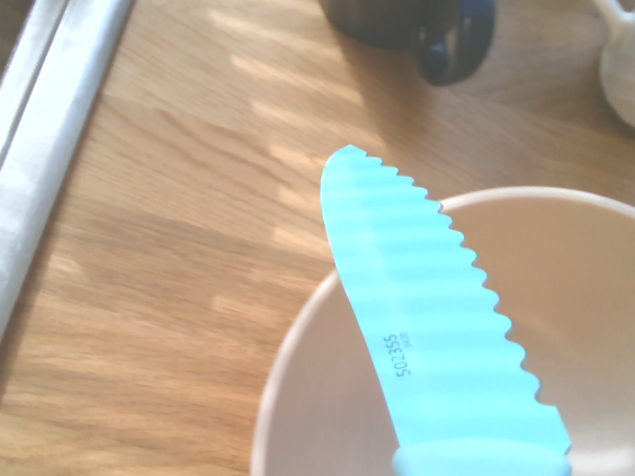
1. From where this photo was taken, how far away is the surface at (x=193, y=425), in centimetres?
29.9
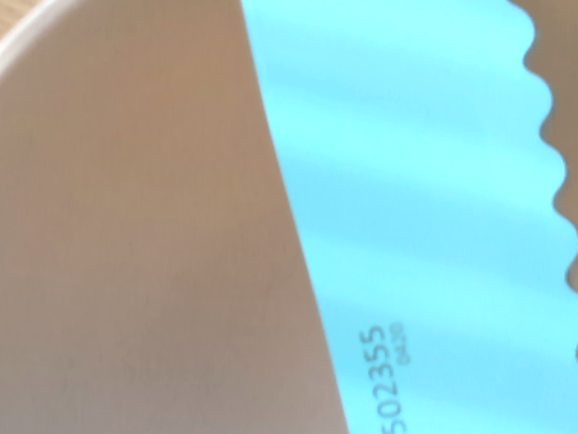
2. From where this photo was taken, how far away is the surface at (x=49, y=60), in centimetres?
13.6
